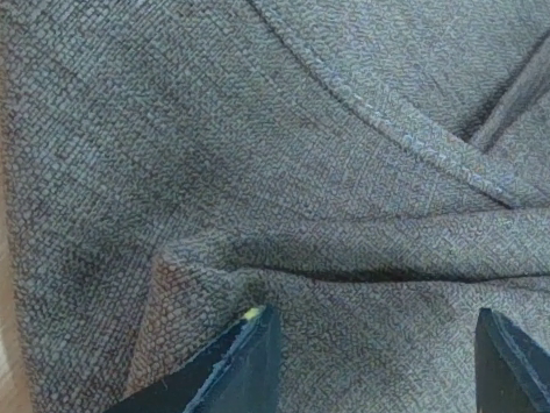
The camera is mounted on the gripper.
is the spot at column 480, row 26 more distant from the lens than the spot at column 275, row 112
Answer in JSON.
Answer:
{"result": true}
Is the camera more than 100 millimeters away from the spot at column 440, row 398? Answer in JSON.
Answer:
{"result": true}
how far away is the spot at column 406, row 213 from the camera in this shot
I need it in mm. Answer in JSON.
Answer:
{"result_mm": 180}
How far is the spot at column 448, row 14 to the spot at column 406, row 213, in mm? Answer in JSON.
Answer:
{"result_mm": 58}
